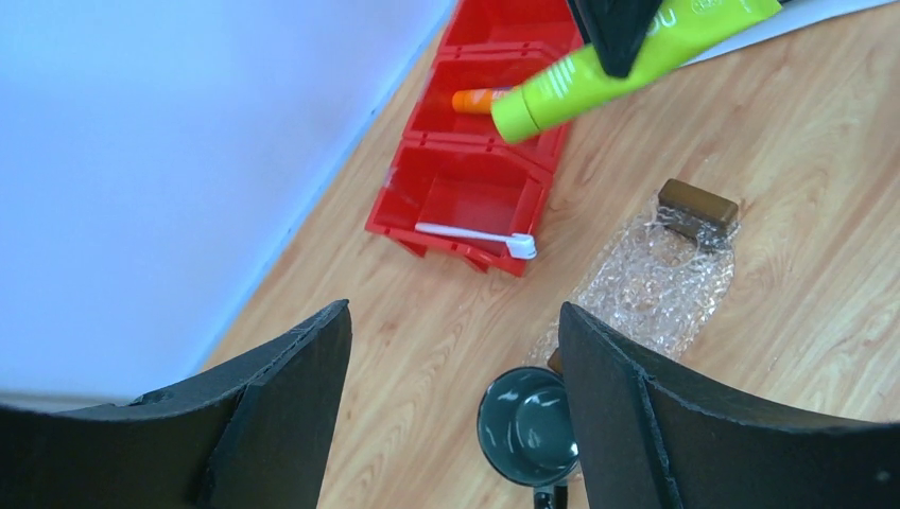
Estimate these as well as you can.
Q: How far must the jaws travel forward to reach the level of the dark grey-green mug at (526, 423)? Reply in plain English.
A: Around 73 mm forward.
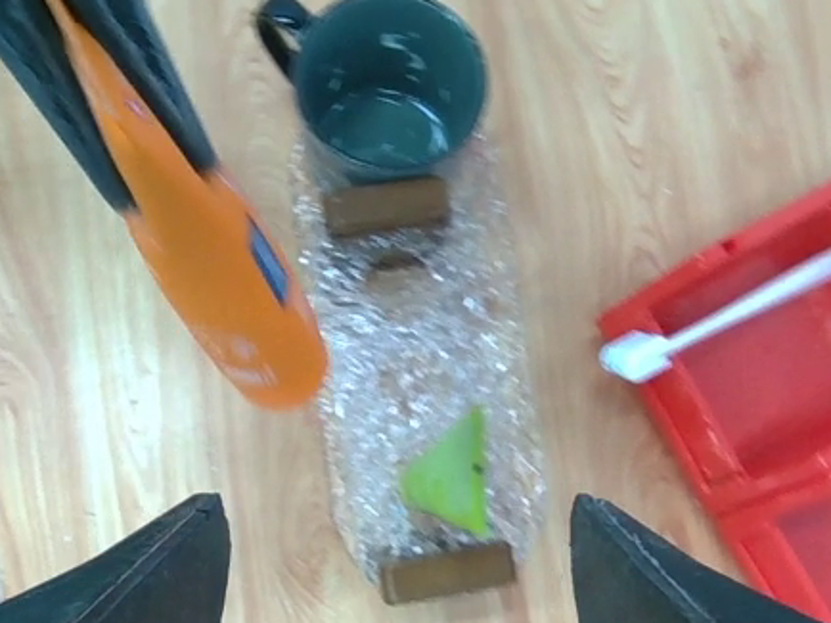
Q: How far must the jaws travel forward to reach the level of the toothbrush at (738, 313)? Reply in plain English.
A: Around 236 mm forward.
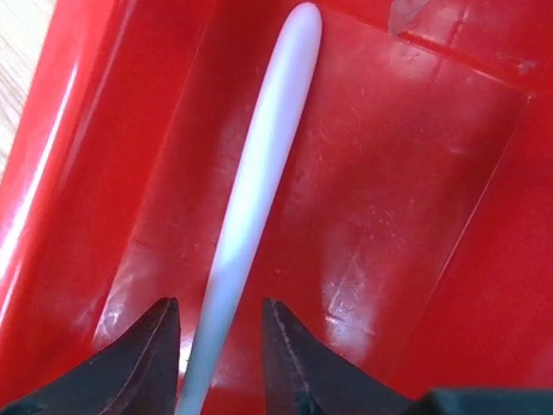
Q: How far must the jaws travel forward to reach the level of the toothbrush at (245, 204)? Reply in plain English.
A: Around 11 mm forward.
